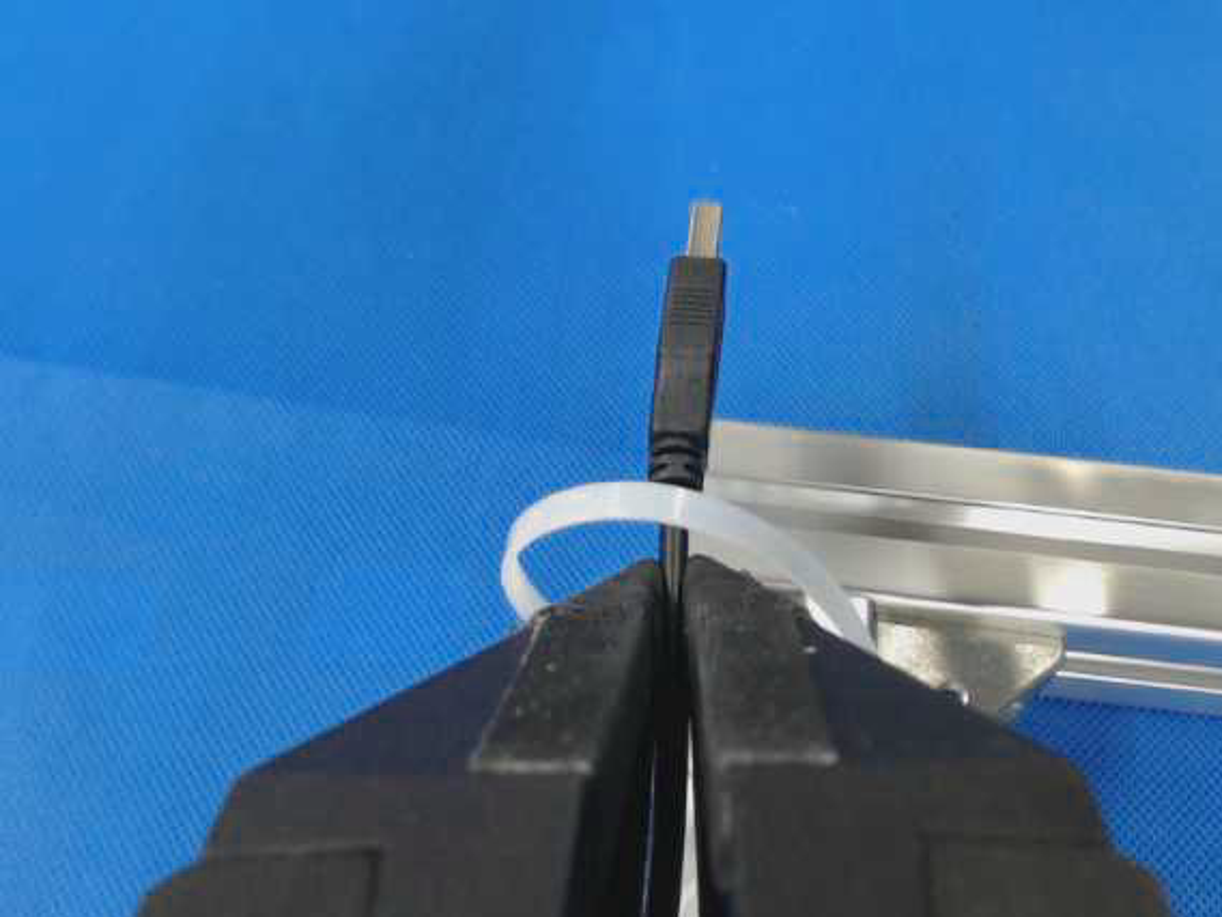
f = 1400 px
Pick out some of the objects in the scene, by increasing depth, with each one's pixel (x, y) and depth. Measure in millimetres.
- white plastic ring: [592, 502], 149 mm
- silver metal bracket: [992, 670], 206 mm

